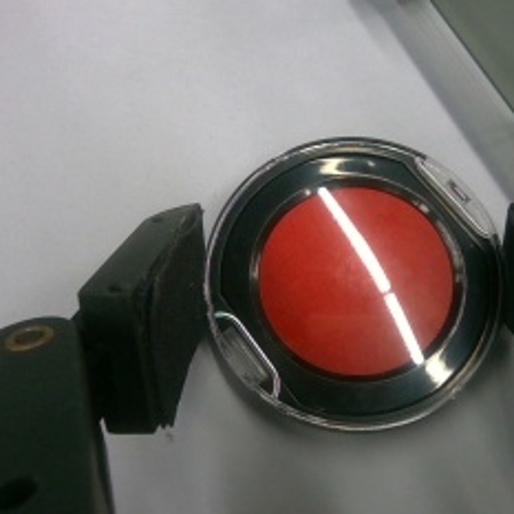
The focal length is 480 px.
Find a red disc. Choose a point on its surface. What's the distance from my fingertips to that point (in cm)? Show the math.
Where the fingertips would meet: pixel (357, 276), depth ≈ 11.2 cm
Red disc: pixel (354, 265), depth ≈ 9.3 cm
Forward = object depth - fingertip depth = 9.3 - 11.2 = -1.9 cm
Right of the fingertips ≈ -0.2 cm
Down from the fingertips ≈ -0.3 cm
Total distance = √(forward² + right² + down²) = √((-1.9)² + (-0.2)² + (-0.3)²) = 1.9 cm
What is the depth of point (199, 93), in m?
0.12
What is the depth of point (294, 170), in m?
0.10
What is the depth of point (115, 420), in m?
0.07
